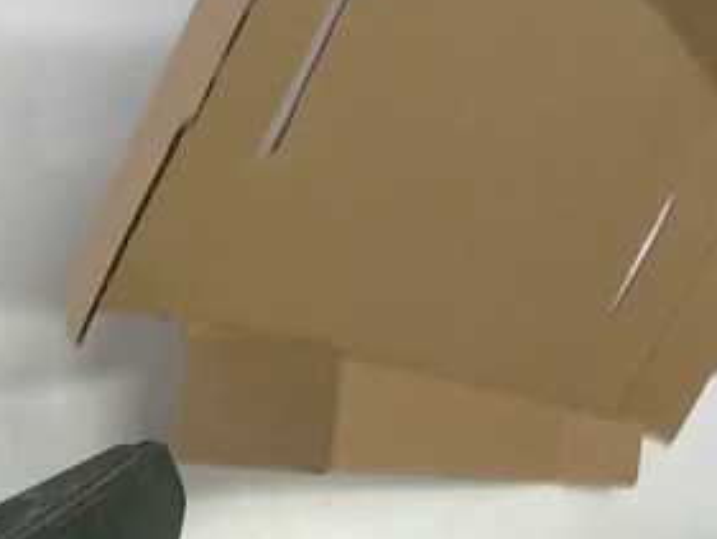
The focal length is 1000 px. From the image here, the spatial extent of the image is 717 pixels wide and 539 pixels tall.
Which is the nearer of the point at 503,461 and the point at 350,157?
the point at 350,157

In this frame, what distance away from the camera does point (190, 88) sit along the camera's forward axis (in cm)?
18.6

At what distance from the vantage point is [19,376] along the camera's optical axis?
0.231 meters

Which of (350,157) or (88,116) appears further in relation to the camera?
(88,116)

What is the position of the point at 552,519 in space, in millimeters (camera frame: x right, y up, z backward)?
(72, -93, -359)

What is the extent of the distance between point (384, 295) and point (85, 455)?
0.265 feet

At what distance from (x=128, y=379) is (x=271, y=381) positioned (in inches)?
1.76

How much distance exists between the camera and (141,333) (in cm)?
25.8

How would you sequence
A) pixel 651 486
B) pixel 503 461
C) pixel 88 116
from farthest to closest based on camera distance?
1. pixel 651 486
2. pixel 503 461
3. pixel 88 116

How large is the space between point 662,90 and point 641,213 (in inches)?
1.65

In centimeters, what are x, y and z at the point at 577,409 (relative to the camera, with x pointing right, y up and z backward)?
(7.9, -5.0, -35.0)

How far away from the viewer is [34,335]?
0.237 metres

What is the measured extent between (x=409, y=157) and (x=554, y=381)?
0.121 meters

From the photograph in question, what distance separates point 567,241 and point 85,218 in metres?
0.141

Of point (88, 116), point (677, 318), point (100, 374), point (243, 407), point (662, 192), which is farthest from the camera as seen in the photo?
point (677, 318)

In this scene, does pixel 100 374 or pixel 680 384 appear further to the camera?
pixel 680 384

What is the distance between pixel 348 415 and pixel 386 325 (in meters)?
0.041

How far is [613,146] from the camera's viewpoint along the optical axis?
0.306 metres

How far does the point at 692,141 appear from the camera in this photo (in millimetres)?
339

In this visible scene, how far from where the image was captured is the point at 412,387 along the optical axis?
25.4 cm

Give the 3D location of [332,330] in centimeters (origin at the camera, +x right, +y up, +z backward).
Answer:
(-0.6, -1.5, -24.7)

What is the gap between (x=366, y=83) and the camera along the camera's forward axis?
0.228m

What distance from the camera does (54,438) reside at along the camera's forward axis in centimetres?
23.3
